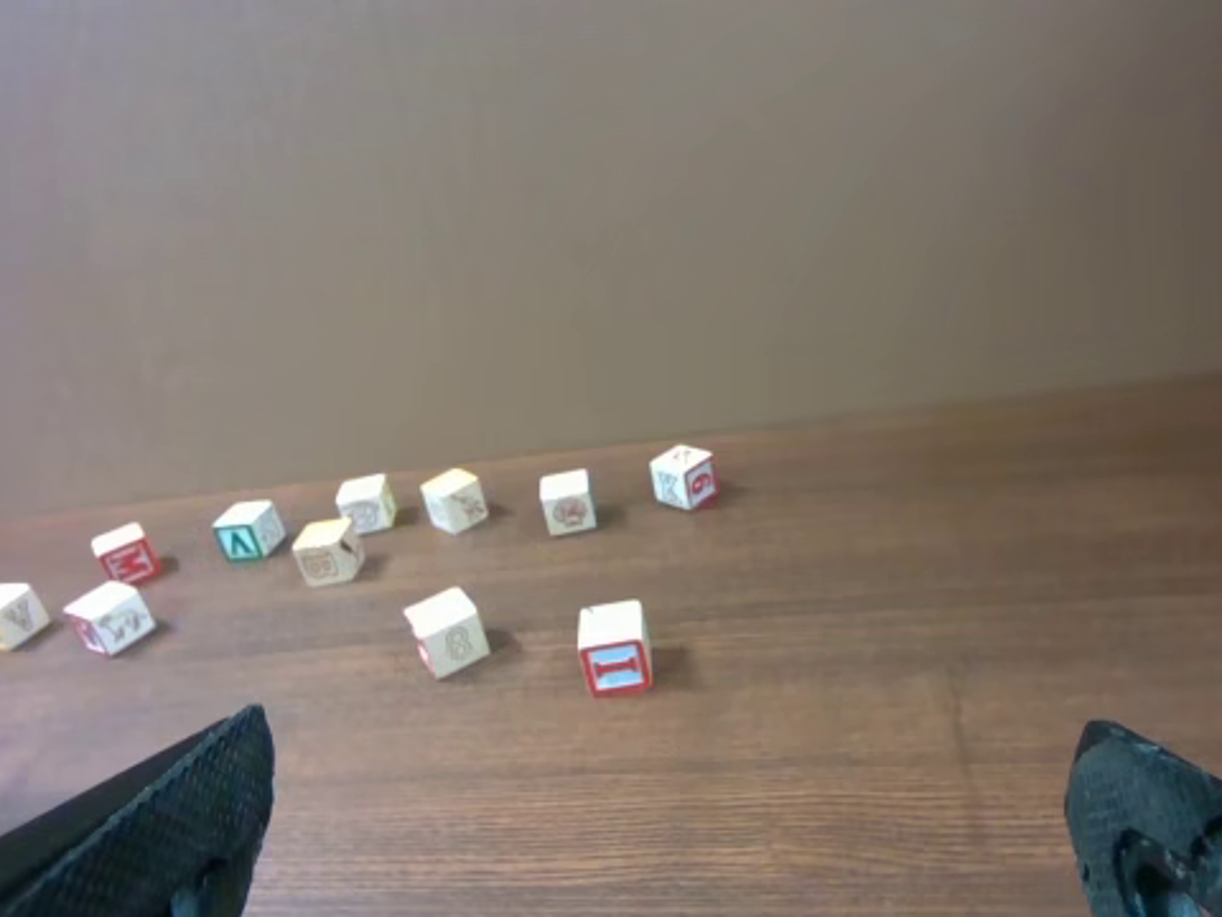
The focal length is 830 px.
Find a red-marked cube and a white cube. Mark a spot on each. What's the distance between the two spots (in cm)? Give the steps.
Red-marked cube: pixel (123, 548), depth ≈ 55.2 cm
White cube: pixel (444, 620), depth ≈ 40.9 cm
Gap across the image ≈ 25.8 cm
Depth gap = 55.2 − 40.9 = 14.3 cm
Total distance = √(gap across the image² + depth gap²) = √(25.8² + 14.3²) = 29.5 cm
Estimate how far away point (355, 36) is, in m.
0.537
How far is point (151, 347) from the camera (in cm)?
64.2
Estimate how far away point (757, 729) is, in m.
0.350
